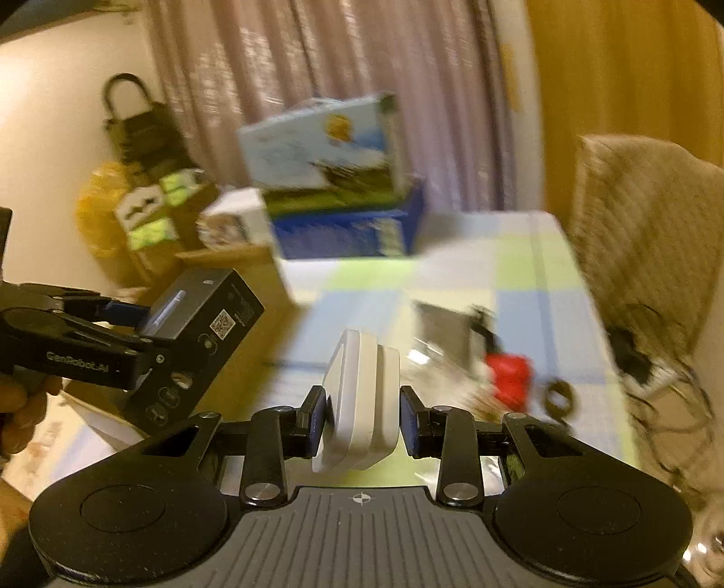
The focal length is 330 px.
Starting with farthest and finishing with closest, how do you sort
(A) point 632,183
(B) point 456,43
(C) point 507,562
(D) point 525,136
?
(B) point 456,43 > (D) point 525,136 > (A) point 632,183 > (C) point 507,562

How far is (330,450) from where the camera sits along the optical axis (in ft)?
0.401

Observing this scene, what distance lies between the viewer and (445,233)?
25.91 inches

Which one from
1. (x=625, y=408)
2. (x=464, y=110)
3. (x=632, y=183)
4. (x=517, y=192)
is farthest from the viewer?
(x=517, y=192)

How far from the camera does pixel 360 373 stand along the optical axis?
0.133m

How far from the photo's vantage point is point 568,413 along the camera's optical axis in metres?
0.305

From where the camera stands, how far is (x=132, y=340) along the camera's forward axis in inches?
6.06

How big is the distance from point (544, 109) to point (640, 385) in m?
0.638

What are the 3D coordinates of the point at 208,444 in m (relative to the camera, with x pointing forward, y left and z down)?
(0.071, 0.037, 0.032)

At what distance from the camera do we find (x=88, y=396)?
1.155 feet

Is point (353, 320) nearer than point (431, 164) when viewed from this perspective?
Yes

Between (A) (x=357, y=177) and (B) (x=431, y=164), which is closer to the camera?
(A) (x=357, y=177)

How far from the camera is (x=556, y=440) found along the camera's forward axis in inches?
2.77

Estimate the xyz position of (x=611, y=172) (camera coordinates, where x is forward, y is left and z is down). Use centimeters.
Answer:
(48.2, -48.6, -27.3)

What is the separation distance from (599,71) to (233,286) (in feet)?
2.414

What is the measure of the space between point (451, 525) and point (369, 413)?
7.6cm

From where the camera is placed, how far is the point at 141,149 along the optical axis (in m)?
1.496

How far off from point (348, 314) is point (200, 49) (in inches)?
73.97

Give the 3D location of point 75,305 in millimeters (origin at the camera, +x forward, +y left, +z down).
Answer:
(179, 206, -5)

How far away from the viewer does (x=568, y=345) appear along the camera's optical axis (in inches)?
14.89

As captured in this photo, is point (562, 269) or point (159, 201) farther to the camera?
point (159, 201)

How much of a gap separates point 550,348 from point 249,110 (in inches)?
70.84

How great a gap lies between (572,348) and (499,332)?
104mm
